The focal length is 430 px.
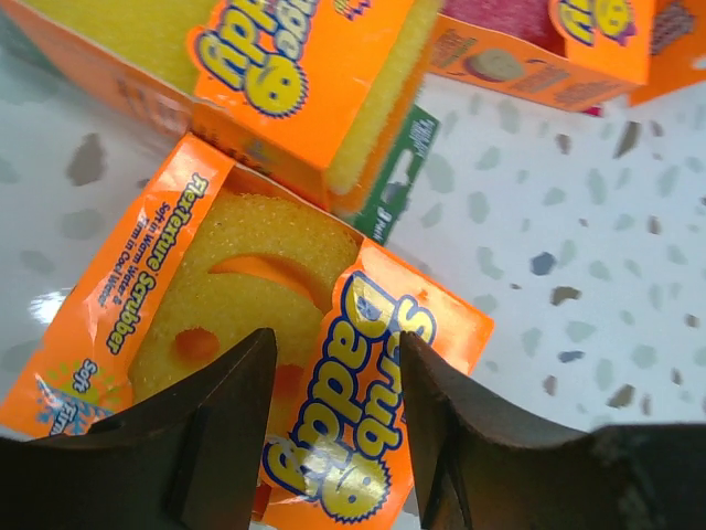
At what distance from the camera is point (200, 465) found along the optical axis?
0.244 feet

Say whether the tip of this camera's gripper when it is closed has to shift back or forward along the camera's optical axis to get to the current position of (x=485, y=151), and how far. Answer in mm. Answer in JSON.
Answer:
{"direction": "forward", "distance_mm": 62}

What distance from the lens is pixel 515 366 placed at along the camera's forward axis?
0.22 m

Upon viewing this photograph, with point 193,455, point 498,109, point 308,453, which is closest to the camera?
point 193,455

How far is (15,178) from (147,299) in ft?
0.25

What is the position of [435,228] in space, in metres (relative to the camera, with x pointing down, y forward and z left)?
(-0.019, 0.203, -0.035)

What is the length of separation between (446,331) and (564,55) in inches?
4.83

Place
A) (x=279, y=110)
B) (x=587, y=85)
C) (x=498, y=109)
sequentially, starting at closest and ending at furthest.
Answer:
(x=279, y=110)
(x=587, y=85)
(x=498, y=109)

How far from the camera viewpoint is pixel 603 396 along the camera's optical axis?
0.24 metres

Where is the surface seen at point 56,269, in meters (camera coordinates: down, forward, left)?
(0.001, 0.157, 0.112)

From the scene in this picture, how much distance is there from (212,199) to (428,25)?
0.09 metres

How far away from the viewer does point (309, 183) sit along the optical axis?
13.2cm

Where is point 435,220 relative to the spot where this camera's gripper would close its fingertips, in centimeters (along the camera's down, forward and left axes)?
(-4.7, 5.5, -4.4)

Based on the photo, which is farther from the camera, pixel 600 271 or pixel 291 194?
pixel 600 271

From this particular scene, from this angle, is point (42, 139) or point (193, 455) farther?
point (42, 139)

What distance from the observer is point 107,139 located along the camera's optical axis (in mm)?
160

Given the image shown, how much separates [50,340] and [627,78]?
0.769 ft

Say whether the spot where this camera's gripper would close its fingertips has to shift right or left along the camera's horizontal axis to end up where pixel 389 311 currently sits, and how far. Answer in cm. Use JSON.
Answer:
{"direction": "right", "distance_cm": 1.8}

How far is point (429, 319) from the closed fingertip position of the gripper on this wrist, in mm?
33

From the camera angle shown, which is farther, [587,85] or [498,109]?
[498,109]

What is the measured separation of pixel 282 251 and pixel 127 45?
0.07 metres

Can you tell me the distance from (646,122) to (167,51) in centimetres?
25.3

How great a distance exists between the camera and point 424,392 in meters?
0.10

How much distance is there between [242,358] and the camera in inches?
4.42

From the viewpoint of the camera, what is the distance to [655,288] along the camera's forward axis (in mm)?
248

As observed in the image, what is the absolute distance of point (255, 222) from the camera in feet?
0.46

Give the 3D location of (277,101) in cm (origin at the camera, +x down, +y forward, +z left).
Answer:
(-4.5, 11.4, 2.2)
